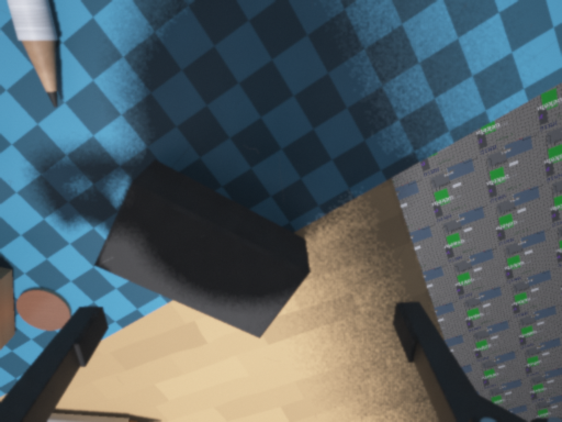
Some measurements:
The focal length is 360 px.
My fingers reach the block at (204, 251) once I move 0.02 m left, 0.02 m up and 0.01 m forward.
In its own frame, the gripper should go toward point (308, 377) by 0.03 m right and 0.08 m down.
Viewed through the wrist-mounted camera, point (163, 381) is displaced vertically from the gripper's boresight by 0.08 m down.
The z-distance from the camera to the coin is 0.17 m.
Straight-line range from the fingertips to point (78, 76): 0.10 m.
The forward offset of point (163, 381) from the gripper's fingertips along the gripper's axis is 0.04 m.
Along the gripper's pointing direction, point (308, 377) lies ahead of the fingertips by 0.04 m.
